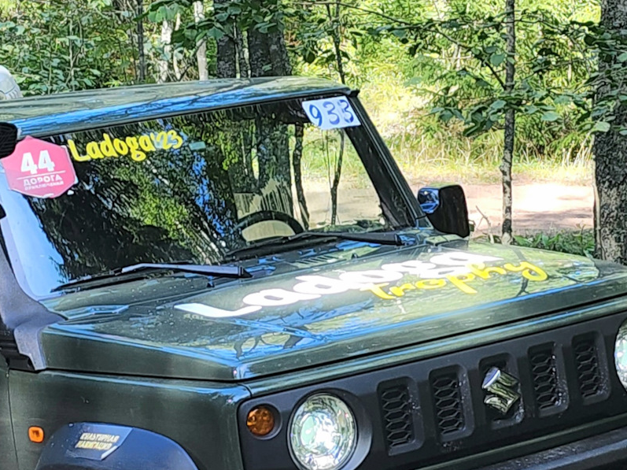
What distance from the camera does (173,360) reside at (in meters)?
4.05

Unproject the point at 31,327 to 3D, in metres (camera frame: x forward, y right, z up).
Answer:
(4.49, -0.81, -0.27)

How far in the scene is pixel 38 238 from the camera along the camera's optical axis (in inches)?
185

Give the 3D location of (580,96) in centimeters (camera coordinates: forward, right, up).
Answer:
(661, 109, 57)

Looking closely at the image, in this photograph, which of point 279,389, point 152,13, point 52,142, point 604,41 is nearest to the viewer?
point 279,389

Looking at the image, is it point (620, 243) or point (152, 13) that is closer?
point (620, 243)

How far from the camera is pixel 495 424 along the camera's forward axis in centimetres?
426

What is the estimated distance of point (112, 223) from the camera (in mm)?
4828

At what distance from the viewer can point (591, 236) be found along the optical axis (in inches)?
505

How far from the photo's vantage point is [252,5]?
339 inches

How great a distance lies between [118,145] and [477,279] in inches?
47.8

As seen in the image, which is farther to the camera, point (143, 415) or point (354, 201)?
point (354, 201)

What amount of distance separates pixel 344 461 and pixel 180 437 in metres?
0.42

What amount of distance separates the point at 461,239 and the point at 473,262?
561mm

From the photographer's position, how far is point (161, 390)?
13.3ft

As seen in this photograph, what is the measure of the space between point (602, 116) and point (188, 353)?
3.11 m

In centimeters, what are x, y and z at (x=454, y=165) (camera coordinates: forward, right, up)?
(1844, 161, 80)

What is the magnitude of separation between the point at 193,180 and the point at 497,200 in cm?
1104

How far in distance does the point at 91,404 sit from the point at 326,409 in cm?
70

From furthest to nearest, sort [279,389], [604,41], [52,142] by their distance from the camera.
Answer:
[604,41], [52,142], [279,389]

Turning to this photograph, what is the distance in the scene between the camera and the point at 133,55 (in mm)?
18148

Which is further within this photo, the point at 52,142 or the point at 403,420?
the point at 52,142

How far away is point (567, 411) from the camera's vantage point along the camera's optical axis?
4421 mm
